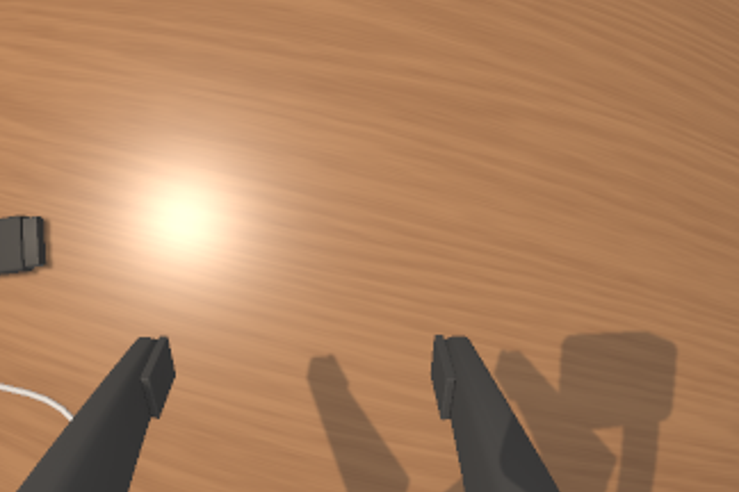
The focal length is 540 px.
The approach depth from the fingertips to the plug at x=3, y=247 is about 3.8 in.
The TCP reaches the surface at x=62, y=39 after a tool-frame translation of 5.3 in to the left, 3.1 in up and 6.3 in forward.
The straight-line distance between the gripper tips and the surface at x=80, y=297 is 6.1 in.
